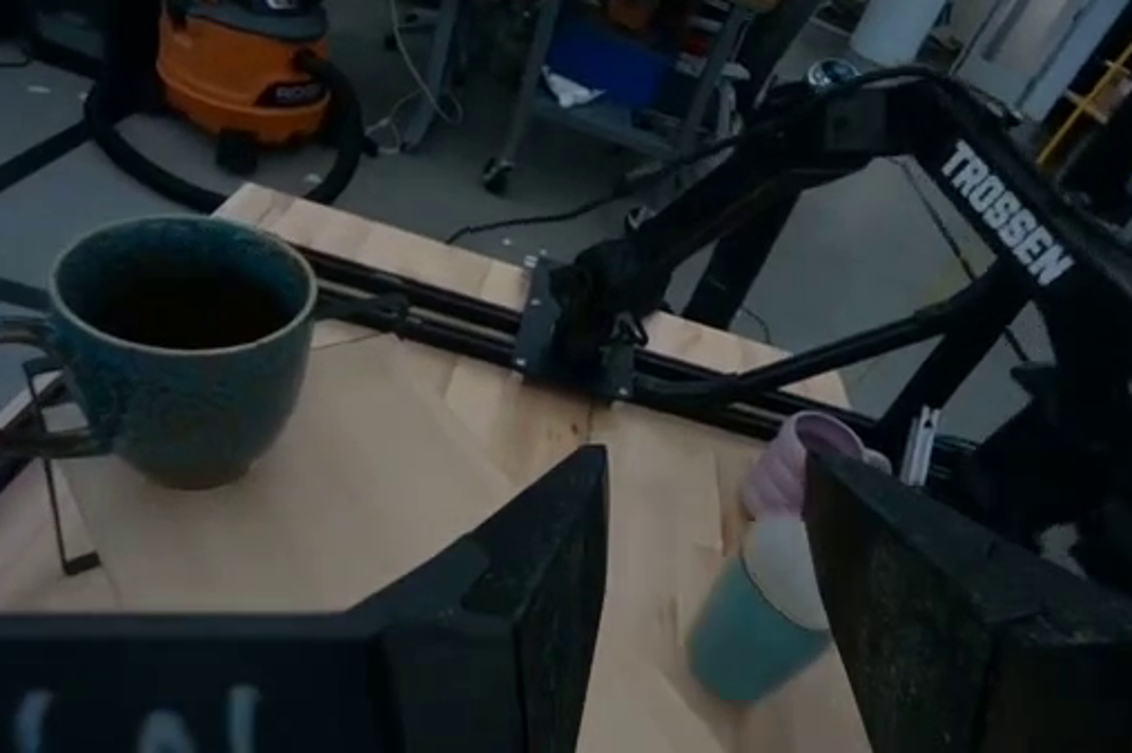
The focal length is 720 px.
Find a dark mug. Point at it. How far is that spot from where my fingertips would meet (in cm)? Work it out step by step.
Where the fingertips would meet: pixel (720, 485), depth ≈ 11.0 cm
Dark mug: pixel (174, 328), depth ≈ 35.9 cm
Forward = object depth - fingertip depth = 35.9 - 11.0 = 24.9 cm
Right of the fingertips ≈ -25.0 cm
Down from the fingertips ≈ -3.5 cm
Straight-line distance = sqrt(forward^2 + right^2 + down^2) = sqrt(24.9^2 + (-25.0)^2 + (-3.5)^2) = 35.5 cm
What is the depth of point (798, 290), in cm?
302.2
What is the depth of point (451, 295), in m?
0.774
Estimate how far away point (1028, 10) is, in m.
5.447
